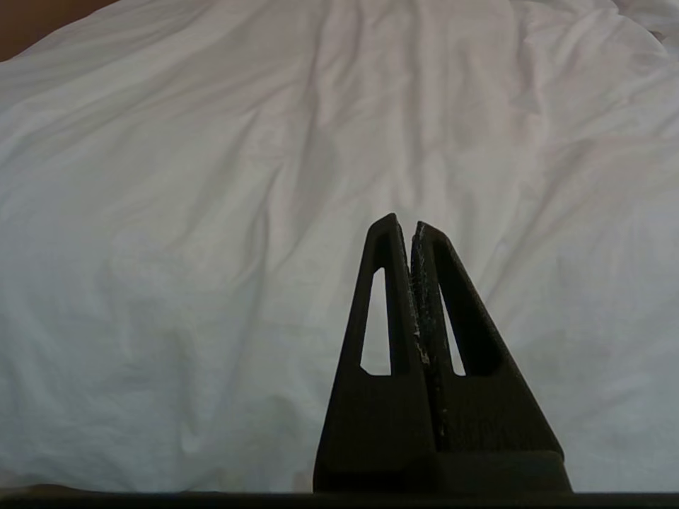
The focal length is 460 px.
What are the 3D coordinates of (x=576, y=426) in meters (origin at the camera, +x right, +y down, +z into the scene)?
(0.185, 0.134, 0.339)

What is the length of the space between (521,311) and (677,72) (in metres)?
0.569

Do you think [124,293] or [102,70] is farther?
[102,70]

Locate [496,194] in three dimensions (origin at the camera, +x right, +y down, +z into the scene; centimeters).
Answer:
(15.3, -5.8, 43.4)

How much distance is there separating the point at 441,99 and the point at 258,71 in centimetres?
30.0

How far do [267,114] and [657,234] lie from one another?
0.458 metres

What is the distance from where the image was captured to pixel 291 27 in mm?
930

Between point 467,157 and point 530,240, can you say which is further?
point 467,157

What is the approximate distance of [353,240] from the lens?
410mm

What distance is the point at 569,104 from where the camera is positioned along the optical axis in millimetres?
621

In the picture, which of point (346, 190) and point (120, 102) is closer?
point (346, 190)

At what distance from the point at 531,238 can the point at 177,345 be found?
32.7 centimetres

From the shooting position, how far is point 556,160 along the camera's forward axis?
479 mm

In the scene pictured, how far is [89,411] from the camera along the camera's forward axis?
16.75 inches

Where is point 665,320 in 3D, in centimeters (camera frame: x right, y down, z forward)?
(26.4, 5.4, 34.6)

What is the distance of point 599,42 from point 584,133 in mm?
366

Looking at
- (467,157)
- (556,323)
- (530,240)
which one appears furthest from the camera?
(467,157)

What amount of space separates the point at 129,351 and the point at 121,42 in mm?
697

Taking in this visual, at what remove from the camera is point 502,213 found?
1.374 ft

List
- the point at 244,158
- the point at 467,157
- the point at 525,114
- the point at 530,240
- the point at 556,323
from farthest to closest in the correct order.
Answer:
the point at 525,114 > the point at 244,158 > the point at 467,157 > the point at 530,240 > the point at 556,323

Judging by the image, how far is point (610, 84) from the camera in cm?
65.3

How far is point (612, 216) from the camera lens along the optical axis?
38.6 cm

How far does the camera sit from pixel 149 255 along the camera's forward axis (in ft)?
1.432
